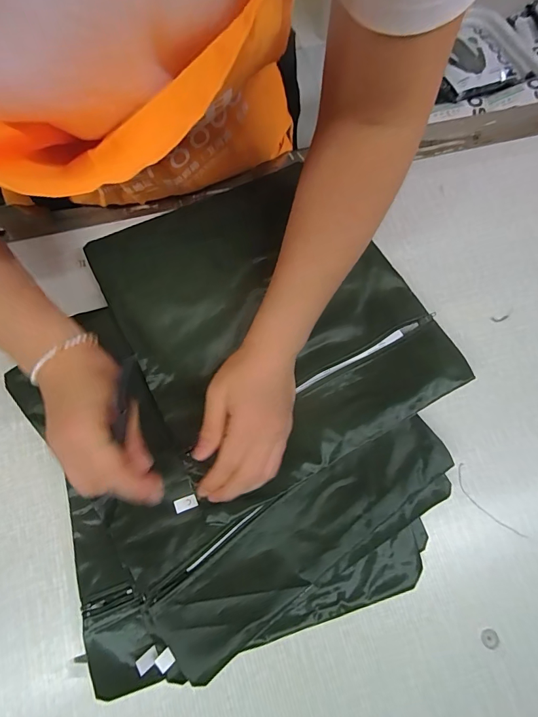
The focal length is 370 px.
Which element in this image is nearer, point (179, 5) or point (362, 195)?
point (179, 5)

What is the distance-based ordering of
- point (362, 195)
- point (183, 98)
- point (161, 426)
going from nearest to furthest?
point (183, 98), point (362, 195), point (161, 426)

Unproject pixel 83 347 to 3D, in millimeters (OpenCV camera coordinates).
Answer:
(-143, -9, 288)

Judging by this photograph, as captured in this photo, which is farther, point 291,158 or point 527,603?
point 291,158

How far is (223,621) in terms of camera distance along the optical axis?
279mm

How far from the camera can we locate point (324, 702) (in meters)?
0.286

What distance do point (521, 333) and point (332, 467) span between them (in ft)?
0.794

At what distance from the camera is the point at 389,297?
0.374 meters

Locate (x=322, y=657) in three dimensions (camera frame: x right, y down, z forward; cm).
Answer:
(4.2, 23.5, 29.5)

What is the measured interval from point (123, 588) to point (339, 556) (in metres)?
0.172

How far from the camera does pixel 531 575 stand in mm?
317

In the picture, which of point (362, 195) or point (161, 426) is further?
point (161, 426)

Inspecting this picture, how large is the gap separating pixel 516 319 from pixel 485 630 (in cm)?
28.4

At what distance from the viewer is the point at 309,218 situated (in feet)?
0.948

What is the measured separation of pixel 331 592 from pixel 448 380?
0.202m

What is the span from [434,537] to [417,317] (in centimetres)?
19.6

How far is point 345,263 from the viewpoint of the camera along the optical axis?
0.968 ft

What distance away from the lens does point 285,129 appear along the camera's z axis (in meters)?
0.415

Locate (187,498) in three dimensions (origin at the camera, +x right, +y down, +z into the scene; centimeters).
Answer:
(-6.9, 12.0, 31.9)

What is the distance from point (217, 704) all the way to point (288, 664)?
5.9 cm

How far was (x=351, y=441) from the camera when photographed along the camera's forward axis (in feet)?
1.064

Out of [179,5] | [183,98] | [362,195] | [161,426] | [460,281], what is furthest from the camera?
[460,281]

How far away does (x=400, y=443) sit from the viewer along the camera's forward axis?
0.325m
